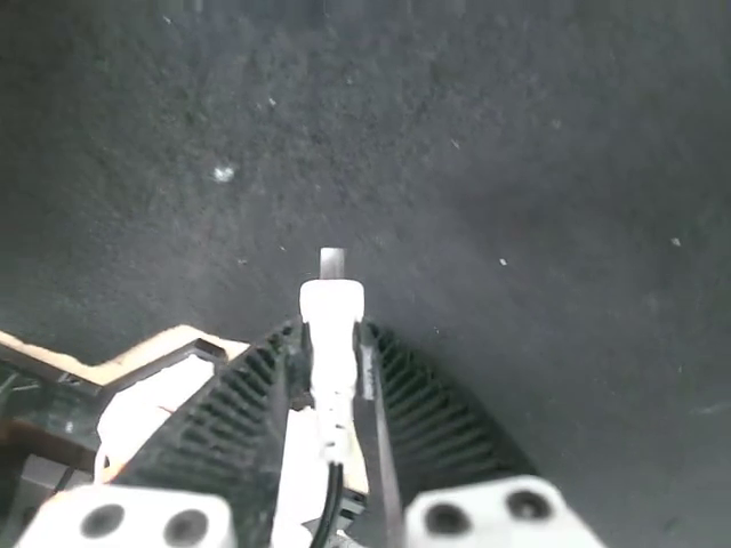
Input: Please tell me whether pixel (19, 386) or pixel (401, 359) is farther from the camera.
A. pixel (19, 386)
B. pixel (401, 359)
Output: A
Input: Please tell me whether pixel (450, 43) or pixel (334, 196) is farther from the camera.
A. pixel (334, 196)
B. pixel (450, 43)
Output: A
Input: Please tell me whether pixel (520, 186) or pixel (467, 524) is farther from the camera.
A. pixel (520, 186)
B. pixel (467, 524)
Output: A
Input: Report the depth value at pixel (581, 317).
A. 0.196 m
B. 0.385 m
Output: A
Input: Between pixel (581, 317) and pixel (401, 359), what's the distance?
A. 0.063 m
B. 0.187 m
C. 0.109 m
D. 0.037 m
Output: C
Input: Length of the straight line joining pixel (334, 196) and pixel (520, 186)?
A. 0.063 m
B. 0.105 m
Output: A
